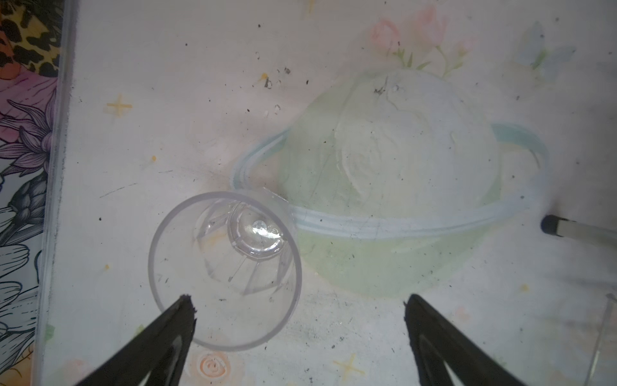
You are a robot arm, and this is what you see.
The 3D distance between the surface at (527,14) and the surface at (363,161) comes to 0.170 m.
The depth of the surface at (363,161) is 0.194 m.
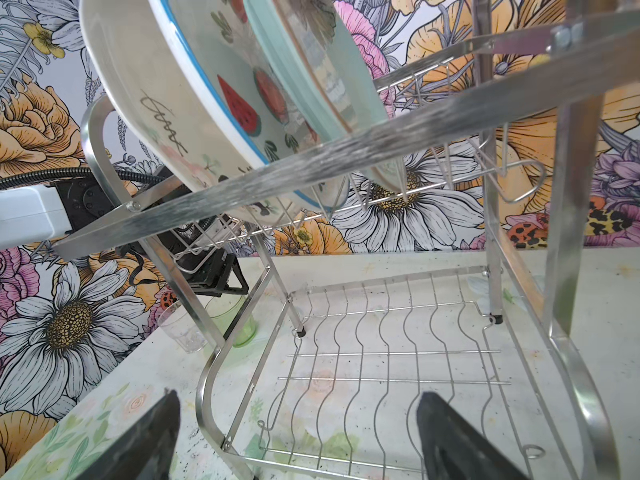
The 3D distance between the surface at (53,155) and the surface at (164,158) comes to 0.698 m.
The depth of the surface at (61,97) is 0.612 m.
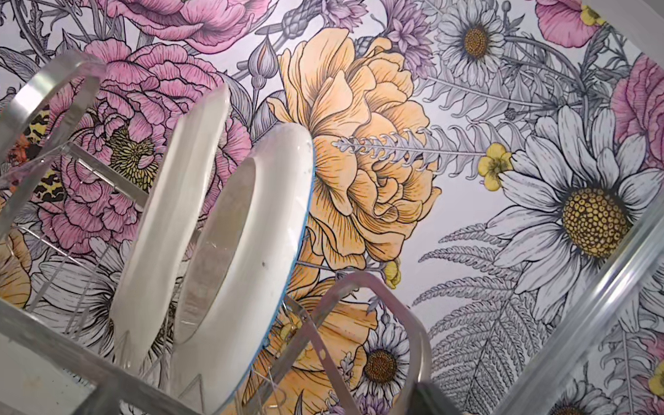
The 3D distance between the surface at (128,296) and the surface at (600,29) comes to 0.800 m.
The depth of the surface at (600,29) is 0.723 m.
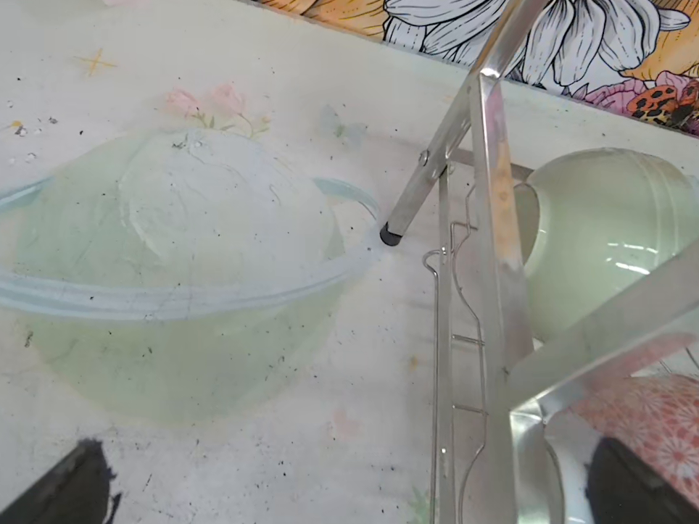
The 3D distance between the surface at (237,346) and the surface at (319,251) comes to 0.083 m.
The depth of the surface at (237,346) is 0.293 m.
